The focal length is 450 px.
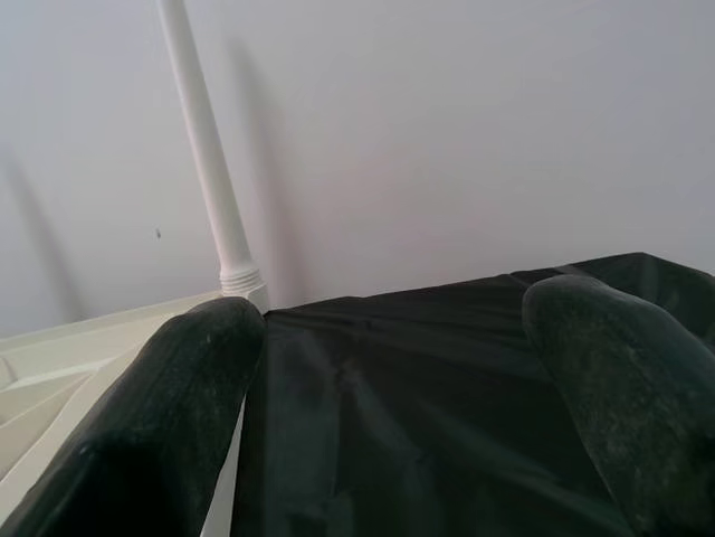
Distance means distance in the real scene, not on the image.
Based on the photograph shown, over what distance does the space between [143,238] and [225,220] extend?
17.0 centimetres

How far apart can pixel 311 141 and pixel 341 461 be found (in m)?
0.36

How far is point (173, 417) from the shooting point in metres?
0.06

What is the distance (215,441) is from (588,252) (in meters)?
0.53

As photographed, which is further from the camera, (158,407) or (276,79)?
(276,79)

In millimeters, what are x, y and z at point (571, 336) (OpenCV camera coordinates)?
(39, 14, 82)

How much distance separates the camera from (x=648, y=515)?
65 mm

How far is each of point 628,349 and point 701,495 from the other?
0.02 m

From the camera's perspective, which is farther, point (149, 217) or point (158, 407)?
point (149, 217)

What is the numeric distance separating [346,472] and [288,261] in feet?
1.08

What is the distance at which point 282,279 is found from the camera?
1.929 ft

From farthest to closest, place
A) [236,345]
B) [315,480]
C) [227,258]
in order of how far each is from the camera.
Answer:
[227,258] > [315,480] > [236,345]

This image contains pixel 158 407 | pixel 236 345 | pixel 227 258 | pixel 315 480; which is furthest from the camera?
pixel 227 258

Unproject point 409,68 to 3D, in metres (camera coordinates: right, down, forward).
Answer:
(0.061, -0.214, 0.506)

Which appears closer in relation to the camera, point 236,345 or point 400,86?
point 236,345

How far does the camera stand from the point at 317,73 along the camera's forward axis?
0.52 meters

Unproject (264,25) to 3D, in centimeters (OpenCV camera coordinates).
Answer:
(-10.1, -26.2, 50.4)

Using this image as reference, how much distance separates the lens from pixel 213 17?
19.96 inches

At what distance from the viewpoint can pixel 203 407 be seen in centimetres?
7.1

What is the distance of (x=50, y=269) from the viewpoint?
60.5 centimetres

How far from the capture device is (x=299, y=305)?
0.58m

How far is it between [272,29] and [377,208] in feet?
0.76

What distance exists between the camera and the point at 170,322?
0.264 feet
